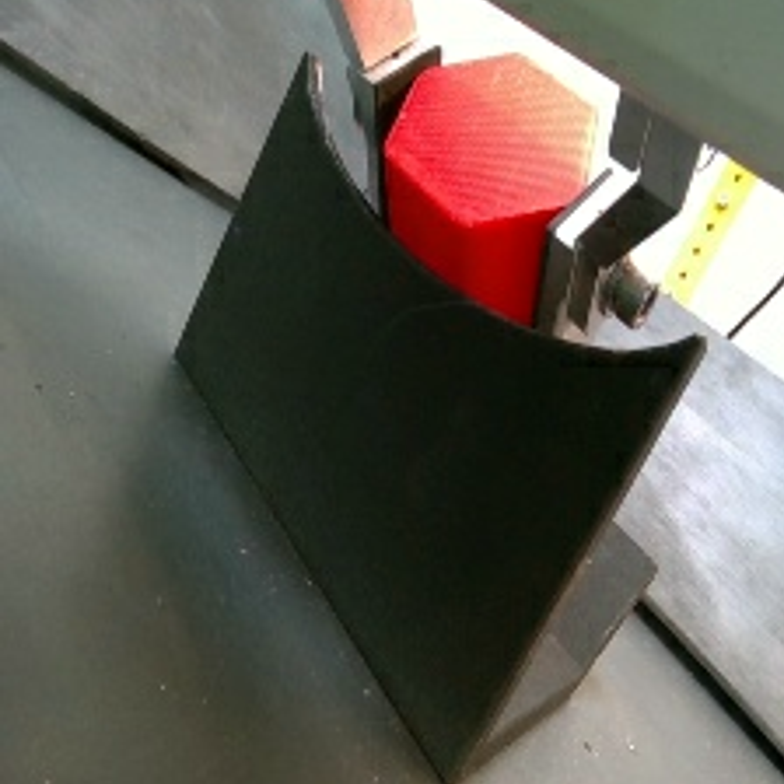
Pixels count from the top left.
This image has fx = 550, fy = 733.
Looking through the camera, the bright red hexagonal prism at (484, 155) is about 0.120 metres away.
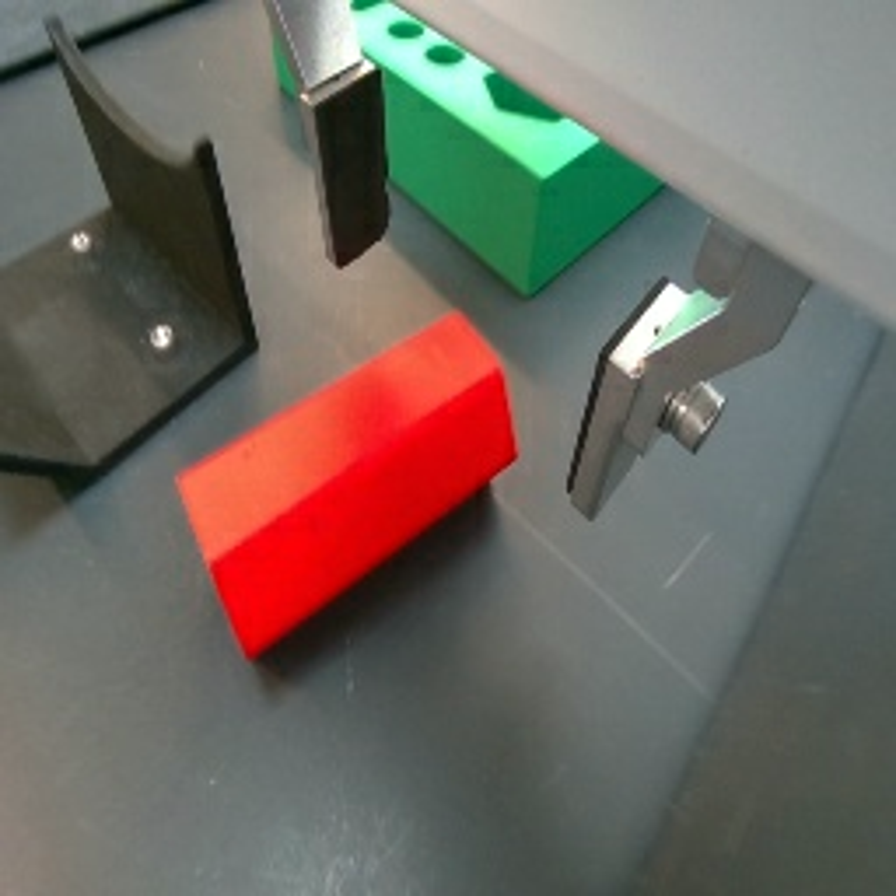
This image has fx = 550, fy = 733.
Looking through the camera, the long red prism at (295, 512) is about 0.153 metres away.
